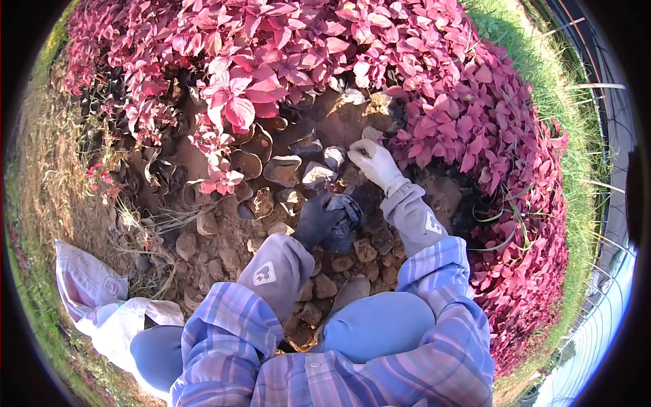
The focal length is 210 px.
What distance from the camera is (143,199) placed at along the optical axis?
43.5 cm

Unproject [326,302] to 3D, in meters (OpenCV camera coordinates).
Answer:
(0.009, 0.295, 0.537)

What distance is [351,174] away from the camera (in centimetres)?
51.5

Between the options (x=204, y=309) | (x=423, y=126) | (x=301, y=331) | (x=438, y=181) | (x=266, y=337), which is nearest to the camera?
(x=204, y=309)

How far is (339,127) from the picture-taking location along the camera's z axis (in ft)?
1.788

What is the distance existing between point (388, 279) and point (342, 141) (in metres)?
0.410

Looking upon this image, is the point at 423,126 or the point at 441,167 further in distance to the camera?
the point at 441,167

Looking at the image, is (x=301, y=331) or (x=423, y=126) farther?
(x=301, y=331)

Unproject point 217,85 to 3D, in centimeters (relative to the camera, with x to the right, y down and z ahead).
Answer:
(-16.3, -17.4, 25.7)

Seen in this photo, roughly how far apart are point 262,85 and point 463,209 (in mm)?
710

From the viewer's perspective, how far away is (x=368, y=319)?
0.212 meters

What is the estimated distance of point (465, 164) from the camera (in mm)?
375

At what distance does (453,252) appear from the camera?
0.303 meters

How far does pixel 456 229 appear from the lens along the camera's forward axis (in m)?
0.622

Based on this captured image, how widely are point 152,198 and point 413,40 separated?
2.542 ft

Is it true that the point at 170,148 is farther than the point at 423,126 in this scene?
Yes

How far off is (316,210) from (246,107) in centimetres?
21.9

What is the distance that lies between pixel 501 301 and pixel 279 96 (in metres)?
0.813

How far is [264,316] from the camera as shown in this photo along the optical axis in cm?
26.3

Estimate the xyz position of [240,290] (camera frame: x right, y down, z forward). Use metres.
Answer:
(-0.123, 0.137, 0.270)

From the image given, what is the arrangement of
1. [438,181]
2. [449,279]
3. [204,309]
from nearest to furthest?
[204,309], [449,279], [438,181]

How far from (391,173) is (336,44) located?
0.878 feet

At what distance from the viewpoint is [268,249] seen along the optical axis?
36.7 cm
